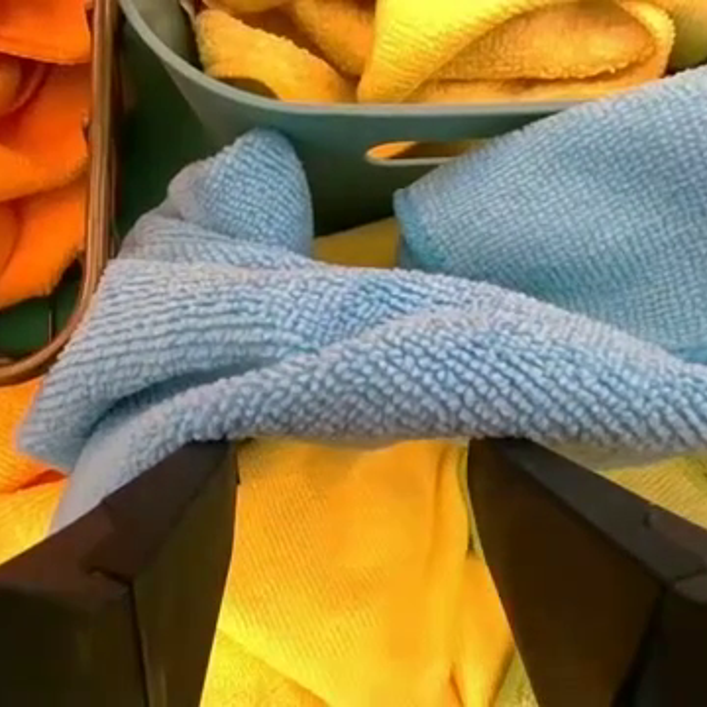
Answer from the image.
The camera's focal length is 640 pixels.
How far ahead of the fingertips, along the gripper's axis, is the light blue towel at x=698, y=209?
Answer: 18 mm
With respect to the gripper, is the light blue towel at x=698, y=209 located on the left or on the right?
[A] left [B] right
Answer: [B]
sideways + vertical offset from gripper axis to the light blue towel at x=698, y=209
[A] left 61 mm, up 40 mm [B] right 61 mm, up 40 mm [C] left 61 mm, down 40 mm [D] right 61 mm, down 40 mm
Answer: [B]
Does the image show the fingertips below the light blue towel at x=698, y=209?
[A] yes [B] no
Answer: [A]
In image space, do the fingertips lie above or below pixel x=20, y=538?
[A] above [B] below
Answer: [A]
